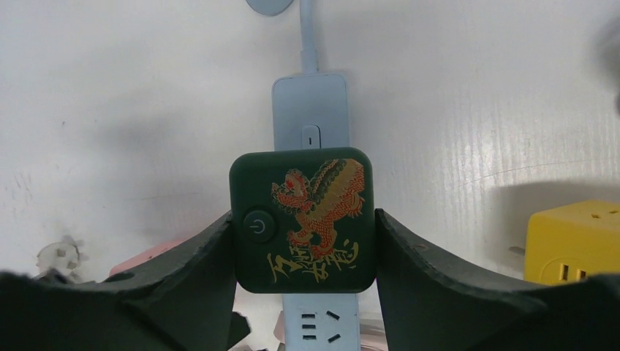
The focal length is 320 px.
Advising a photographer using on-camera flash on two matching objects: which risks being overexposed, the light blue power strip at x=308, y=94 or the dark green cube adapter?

the dark green cube adapter

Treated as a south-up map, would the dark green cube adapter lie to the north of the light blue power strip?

yes

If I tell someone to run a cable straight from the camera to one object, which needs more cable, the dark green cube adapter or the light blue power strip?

the light blue power strip

